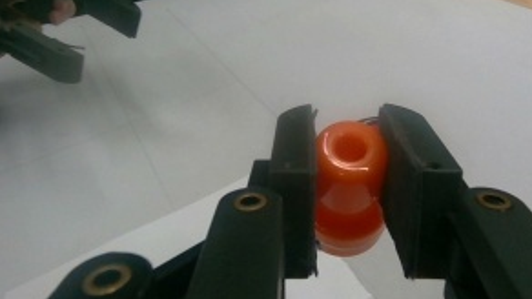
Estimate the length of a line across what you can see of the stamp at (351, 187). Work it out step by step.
Real span ≈ 3.4 cm
Opposite edges: (349, 256), (353, 121)
Span in the image = √((353 − 349)² + (256 − 121)²) = 135 px
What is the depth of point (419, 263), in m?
0.08
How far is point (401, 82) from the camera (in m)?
0.32
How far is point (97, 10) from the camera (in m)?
0.28
